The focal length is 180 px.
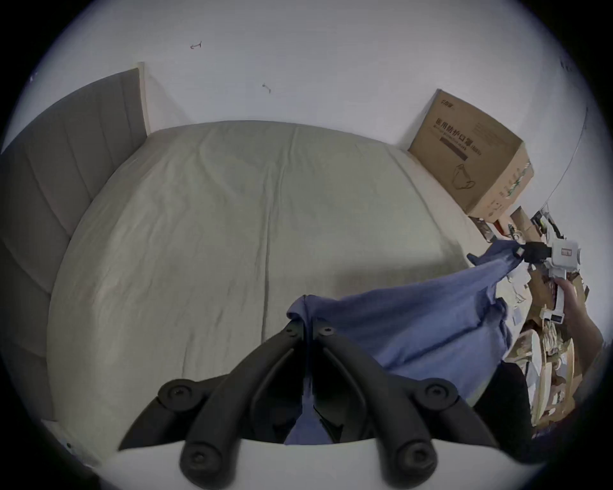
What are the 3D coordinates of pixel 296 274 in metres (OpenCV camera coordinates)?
(-0.016, 0.046, 0.290)

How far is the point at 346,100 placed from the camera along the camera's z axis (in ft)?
2.309

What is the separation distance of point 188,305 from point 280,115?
2.876ft

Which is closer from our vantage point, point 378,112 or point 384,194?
point 384,194

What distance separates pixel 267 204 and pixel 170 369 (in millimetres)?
346

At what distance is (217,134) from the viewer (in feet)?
1.822

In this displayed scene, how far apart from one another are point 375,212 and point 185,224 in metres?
0.436

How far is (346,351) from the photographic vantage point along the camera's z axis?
0.070 metres

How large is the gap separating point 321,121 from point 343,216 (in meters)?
0.692

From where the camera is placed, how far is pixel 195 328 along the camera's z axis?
0.204 m

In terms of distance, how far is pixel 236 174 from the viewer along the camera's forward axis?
41.6cm

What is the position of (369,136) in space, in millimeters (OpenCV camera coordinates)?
(369, -643, 895)

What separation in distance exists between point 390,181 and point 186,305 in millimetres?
674

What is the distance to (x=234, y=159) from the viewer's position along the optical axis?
459mm

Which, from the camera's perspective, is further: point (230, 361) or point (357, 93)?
point (357, 93)

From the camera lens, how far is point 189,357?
17.9 centimetres

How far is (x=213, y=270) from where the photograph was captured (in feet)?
0.856

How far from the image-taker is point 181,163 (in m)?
0.412

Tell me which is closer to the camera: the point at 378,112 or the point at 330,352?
the point at 330,352

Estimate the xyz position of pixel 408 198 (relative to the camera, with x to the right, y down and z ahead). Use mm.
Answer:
(341, -159, 534)

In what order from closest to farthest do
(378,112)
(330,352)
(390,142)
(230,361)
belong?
1. (330,352)
2. (230,361)
3. (378,112)
4. (390,142)

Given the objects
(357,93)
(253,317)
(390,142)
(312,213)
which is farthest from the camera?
(390,142)

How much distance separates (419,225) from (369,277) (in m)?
0.275
